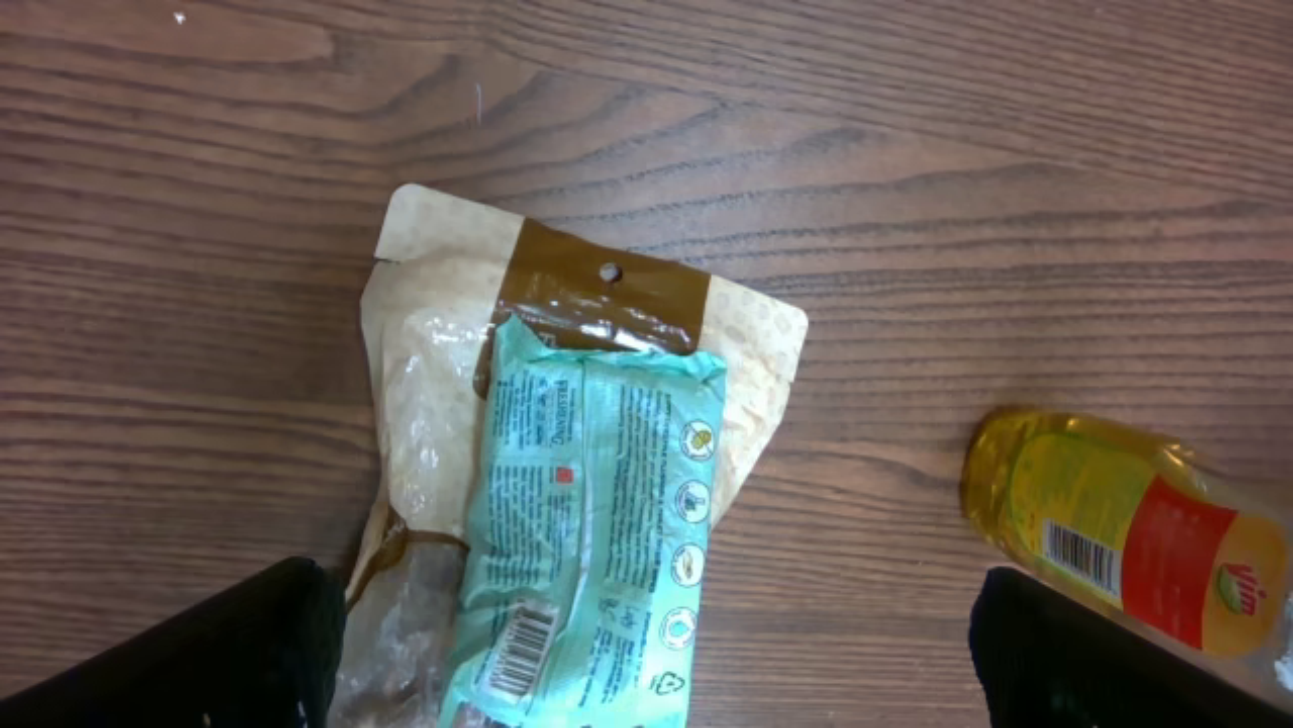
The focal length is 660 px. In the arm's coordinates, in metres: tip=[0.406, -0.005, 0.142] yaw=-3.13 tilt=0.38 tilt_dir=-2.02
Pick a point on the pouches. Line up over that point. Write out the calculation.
Pouches: pixel (586, 504)
Going straight down, the gripper lands at: (583, 434)
Offset right in the image: about 0.002 m
Offset up in the image: about -0.022 m
Image right, in the arm's axes = (cos(yaw), sin(yaw)) = (cos(-3.13), sin(-3.13)) = (-1.000, -0.012)
Image up, in the arm's axes = (-sin(yaw), cos(yaw)) = (0.012, -1.000)
Move = offset right * image right + offset up * image up = 0.002 * (-1.000, -0.012) + (-0.022) * (0.012, -1.000) = (-0.002, 0.022) m
New position = tip + move = (0.406, -0.005) + (-0.002, 0.022) = (0.404, 0.017) m
Length of the move = sqrt((-0.002)^2 + 0.022^2) = 0.022 m
Lined up before moving (within 0.02 m)? 0.022 >= 0.02, so no
